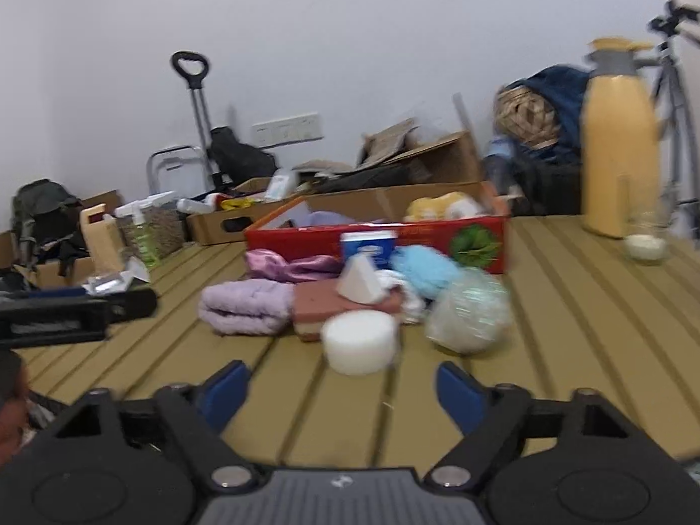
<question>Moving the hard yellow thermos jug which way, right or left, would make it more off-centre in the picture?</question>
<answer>right</answer>
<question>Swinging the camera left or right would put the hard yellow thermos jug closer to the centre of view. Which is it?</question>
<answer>right</answer>
